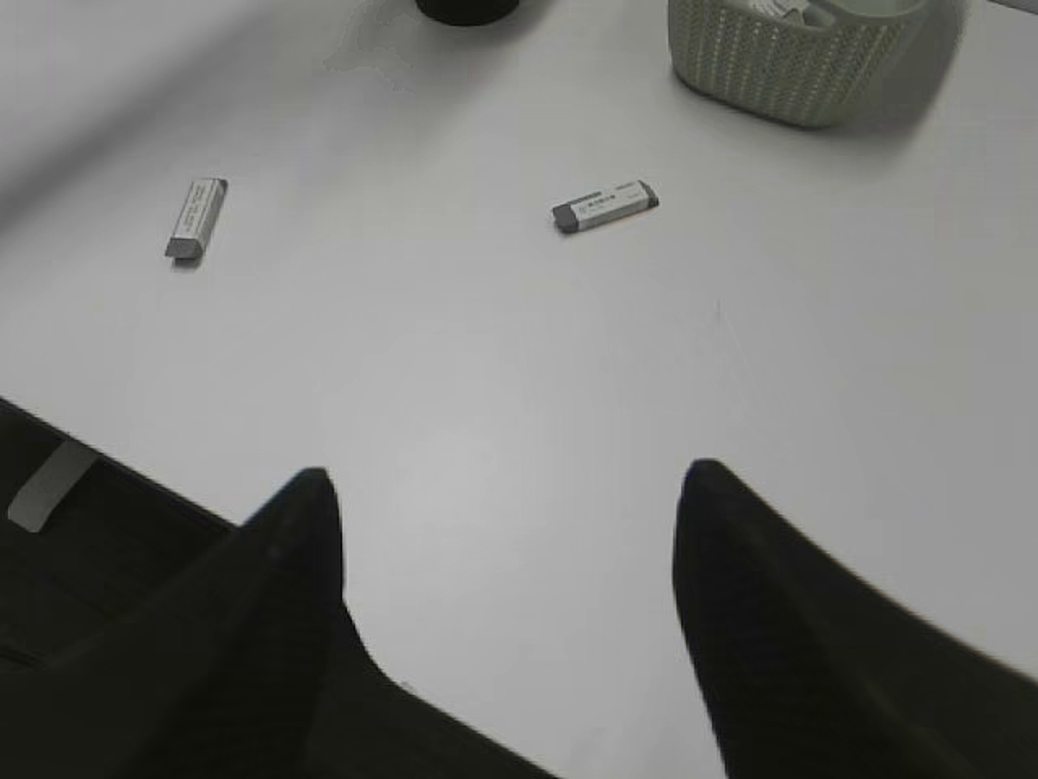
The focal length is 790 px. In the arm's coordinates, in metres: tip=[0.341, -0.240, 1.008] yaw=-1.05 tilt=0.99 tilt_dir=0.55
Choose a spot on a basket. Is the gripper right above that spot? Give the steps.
Basket: at (795, 55)
Spot straight below the gripper: (529, 734)
Offset right in the image: about 0.156 m
Offset up in the image: about 0.339 m
Image right, in the arm's axes = (cos(yaw), sin(yaw)) = (cos(-1.05), sin(-1.05)) = (0.498, -0.867)
Image up, in the arm's axes = (-sin(yaw), cos(yaw)) = (0.867, 0.498)
Move = offset right * image right + offset up * image up = 0.156 * (0.498, -0.867) + 0.339 * (0.867, 0.498) = (0.372, 0.034) m
New position = tip + move = (0.341, -0.240) + (0.372, 0.034) = (0.713, -0.206) m
Length of the move = sqrt(0.372^2 + 0.034^2) = 0.374 m
Lined up (within 0.02 m)? 0.374 >= 0.02, so no
